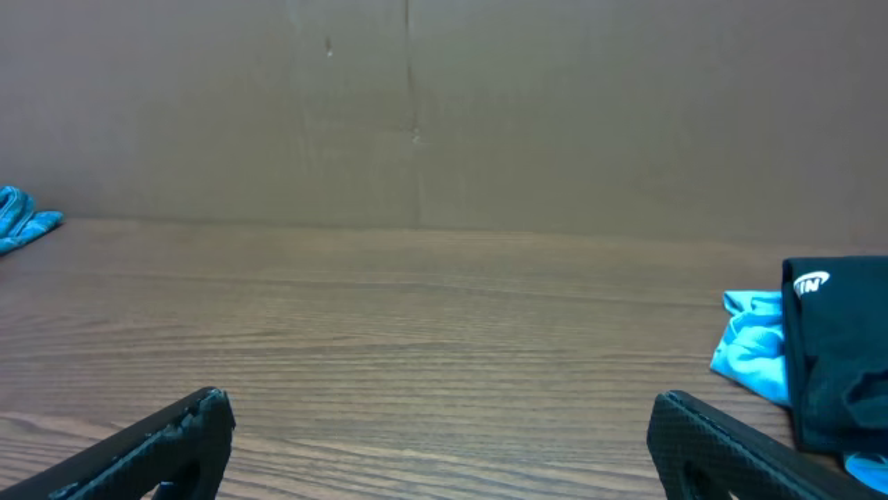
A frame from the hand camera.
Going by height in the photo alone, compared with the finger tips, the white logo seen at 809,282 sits higher.
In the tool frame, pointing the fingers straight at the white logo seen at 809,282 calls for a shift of 29.0 cm right and 9.9 cm down.
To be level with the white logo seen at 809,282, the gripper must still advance 23.9 cm.
